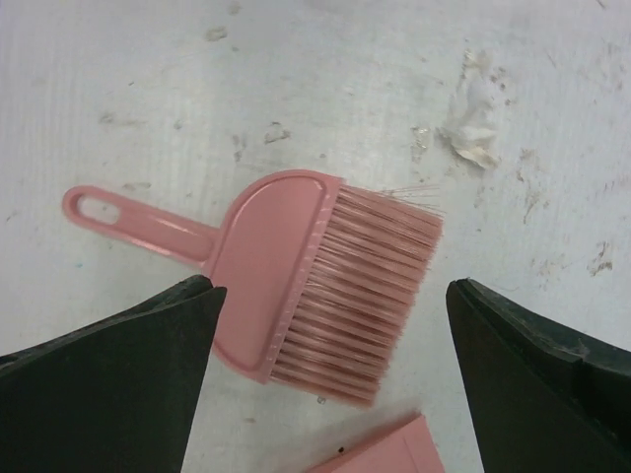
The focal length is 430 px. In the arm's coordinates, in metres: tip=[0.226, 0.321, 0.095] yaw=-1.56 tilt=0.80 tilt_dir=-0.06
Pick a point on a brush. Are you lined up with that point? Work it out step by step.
Brush: pixel (319, 267)
Spot straight below the gripper: (322, 256)
Gap right in the picture ≈ -0.002 m
Gap up in the picture ≈ -0.006 m
Picture right, in the arm's axes = (cos(yaw), sin(yaw)) = (cos(-1.56), sin(-1.56)) = (0.011, -1.000)
Picture up, in the arm's axes = (-sin(yaw), cos(yaw)) = (1.000, 0.011)
Move = gap right × picture right + gap up × picture up = -0.002 × (0.011, -1.000) + (-0.006) × (1.000, 0.011) = (-0.006, 0.002) m
Goal = tip + move = (0.226, 0.321) + (-0.006, 0.002) = (0.220, 0.323) m
Distance to move = √((-0.006)² + 0.002²) = 0.006 m
Lined up (within 0.02 m)? 0.006 < 0.02, so yes
